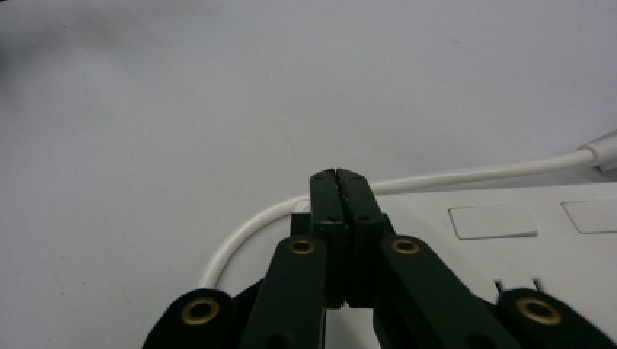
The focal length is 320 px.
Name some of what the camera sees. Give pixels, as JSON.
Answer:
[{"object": "white cord", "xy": [248, 230]}]

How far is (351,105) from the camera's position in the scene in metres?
0.205

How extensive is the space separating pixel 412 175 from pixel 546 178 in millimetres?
67

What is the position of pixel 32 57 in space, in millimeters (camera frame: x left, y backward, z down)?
(239, -273, -102)

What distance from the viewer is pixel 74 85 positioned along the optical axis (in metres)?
0.242

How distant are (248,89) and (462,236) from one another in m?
0.167

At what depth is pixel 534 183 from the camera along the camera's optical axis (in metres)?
0.158

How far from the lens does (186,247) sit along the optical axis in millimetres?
150

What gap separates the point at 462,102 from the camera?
0.200 meters

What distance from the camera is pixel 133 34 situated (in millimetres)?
288

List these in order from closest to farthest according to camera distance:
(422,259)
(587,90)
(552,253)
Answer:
(422,259) → (552,253) → (587,90)

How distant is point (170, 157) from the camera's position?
187 millimetres

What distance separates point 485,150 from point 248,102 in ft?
0.487

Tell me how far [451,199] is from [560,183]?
0.075m

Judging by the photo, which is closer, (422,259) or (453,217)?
(422,259)

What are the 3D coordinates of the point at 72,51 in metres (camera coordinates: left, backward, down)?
(0.206, -0.275, -0.107)

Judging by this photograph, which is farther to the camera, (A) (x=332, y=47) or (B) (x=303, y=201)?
(A) (x=332, y=47)

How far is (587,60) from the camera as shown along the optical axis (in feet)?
0.714
